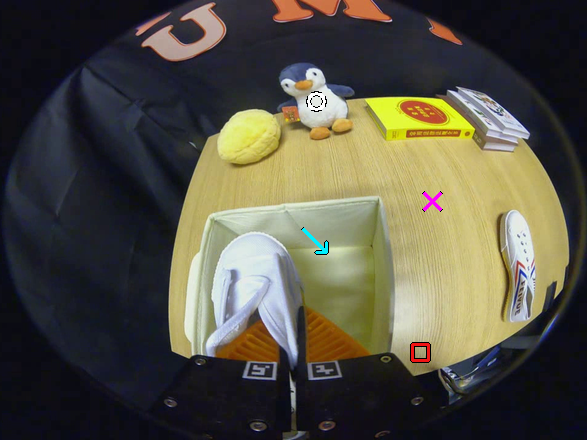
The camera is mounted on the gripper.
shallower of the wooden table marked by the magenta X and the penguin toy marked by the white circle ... the wooden table
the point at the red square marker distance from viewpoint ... 202 mm
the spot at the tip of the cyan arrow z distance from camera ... 320 mm
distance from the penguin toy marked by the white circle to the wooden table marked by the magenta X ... 344 mm
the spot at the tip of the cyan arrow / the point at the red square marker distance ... 263 mm
